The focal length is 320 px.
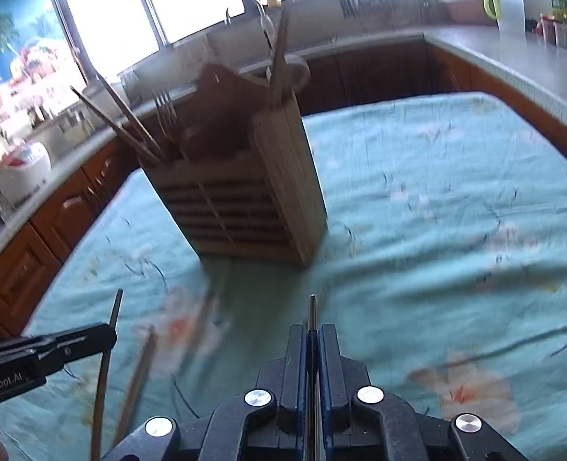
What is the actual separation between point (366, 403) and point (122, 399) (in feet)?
0.833

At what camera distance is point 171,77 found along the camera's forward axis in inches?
68.65

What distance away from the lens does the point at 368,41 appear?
1.029 m

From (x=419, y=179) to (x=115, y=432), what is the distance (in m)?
0.390

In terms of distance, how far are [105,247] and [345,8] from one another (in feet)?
4.735

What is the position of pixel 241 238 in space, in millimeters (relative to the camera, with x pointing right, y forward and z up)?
(-39, 295, -7)

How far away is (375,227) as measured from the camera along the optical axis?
0.294m

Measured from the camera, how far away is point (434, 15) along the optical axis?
1.165 m

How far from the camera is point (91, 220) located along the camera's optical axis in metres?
1.193

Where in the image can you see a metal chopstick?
[312,310]

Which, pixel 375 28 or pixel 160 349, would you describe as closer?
pixel 160 349

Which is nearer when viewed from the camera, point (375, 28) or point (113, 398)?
point (113, 398)

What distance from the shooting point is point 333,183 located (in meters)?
0.381

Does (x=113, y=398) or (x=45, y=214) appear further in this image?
(x=45, y=214)

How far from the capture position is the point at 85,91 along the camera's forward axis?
1.538m

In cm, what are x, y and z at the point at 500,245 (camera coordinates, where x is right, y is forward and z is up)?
(17.9, 22.2, -1.0)

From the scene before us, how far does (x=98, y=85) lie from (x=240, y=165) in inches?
73.47

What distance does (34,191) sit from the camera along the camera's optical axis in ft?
3.420
